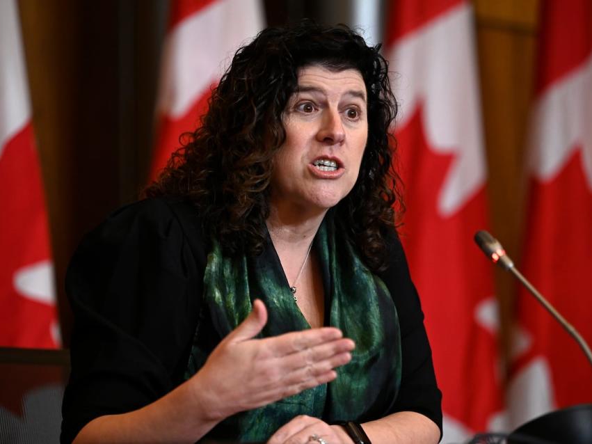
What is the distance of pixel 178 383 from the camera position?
3237mm

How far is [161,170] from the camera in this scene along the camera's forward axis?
216 inches

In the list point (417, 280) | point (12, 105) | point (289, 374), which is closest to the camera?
point (289, 374)

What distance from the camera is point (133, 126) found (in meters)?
6.43

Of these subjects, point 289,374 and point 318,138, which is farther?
point 318,138

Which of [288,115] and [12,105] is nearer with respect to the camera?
[288,115]

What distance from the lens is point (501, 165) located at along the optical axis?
7.47 m

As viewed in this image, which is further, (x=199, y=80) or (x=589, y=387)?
(x=589, y=387)

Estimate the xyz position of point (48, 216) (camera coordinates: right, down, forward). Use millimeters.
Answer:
(-916, -22, 6096)

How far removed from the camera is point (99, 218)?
6.37 metres

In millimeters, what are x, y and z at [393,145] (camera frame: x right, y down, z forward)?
(371, -290, 6280)

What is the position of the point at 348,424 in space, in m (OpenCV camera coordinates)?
(0.10, 0.39, 3.17)

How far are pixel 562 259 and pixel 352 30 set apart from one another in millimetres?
3278

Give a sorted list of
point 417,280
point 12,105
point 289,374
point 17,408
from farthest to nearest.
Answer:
point 417,280
point 12,105
point 17,408
point 289,374

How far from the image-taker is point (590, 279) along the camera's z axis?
6743 mm

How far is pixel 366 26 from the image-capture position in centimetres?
673

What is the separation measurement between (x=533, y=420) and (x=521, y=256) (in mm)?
4460

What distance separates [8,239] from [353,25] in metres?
2.19

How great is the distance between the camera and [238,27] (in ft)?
18.9

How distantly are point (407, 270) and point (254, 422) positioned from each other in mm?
917

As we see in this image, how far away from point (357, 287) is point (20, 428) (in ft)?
2.74

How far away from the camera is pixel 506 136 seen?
747cm

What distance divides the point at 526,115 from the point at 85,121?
225cm
